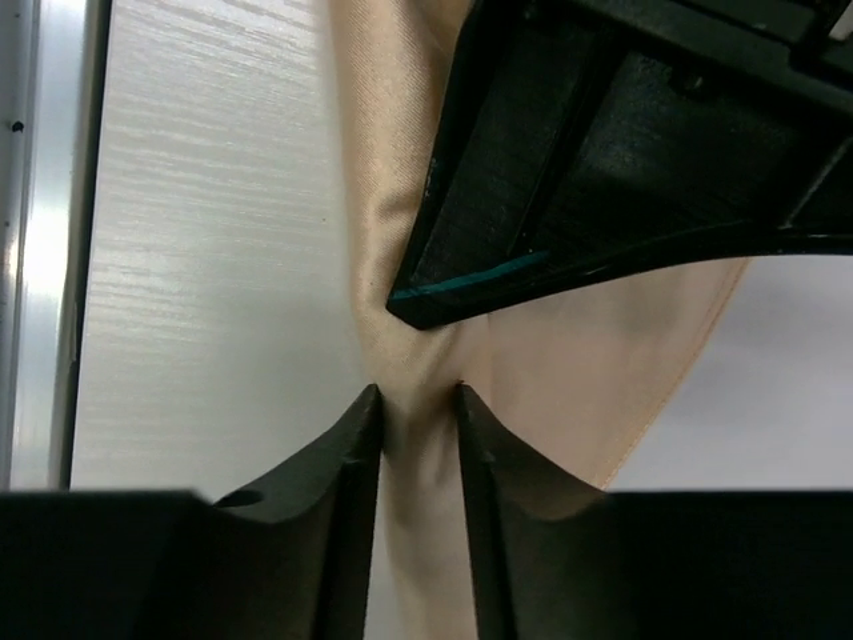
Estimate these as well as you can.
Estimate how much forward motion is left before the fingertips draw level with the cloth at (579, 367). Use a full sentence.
Measured along the approach axis, the fingertips are short of the cloth at (579, 367) by 0.023 meters.
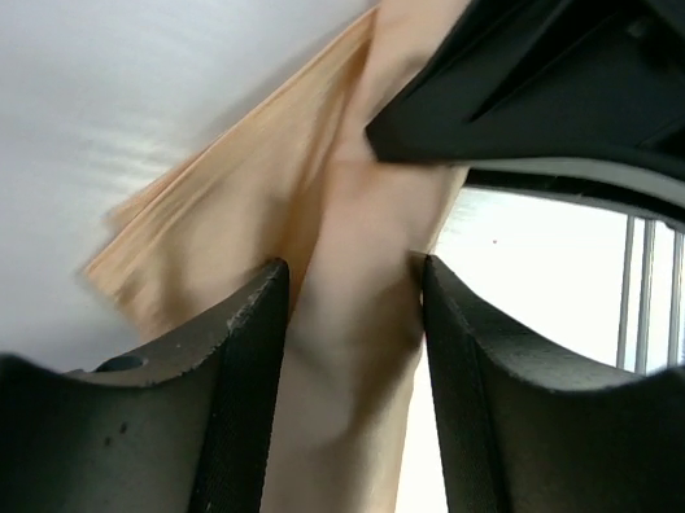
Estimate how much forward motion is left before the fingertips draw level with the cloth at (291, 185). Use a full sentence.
Measured along the approach axis, the fingertips are short of the cloth at (291, 185) by 0.022 meters.
